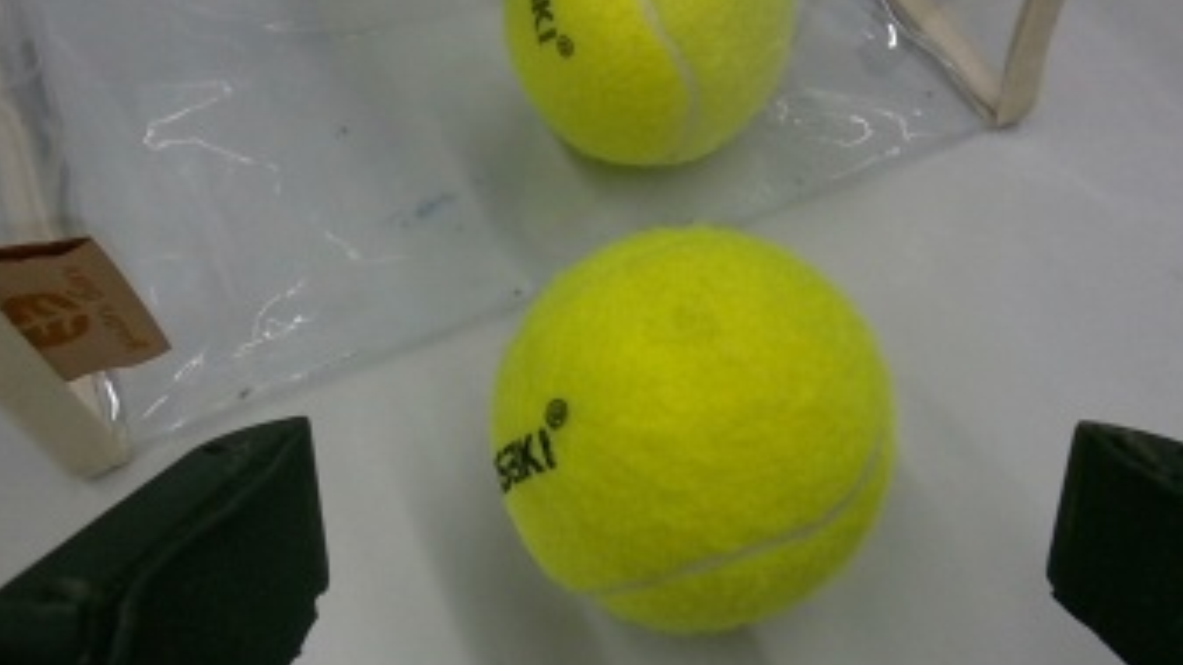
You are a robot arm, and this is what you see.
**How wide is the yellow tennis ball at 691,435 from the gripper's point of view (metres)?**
0.059

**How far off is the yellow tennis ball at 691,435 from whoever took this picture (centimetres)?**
9.7

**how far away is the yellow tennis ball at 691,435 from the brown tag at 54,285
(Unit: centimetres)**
10.2

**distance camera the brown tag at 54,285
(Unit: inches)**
4.7

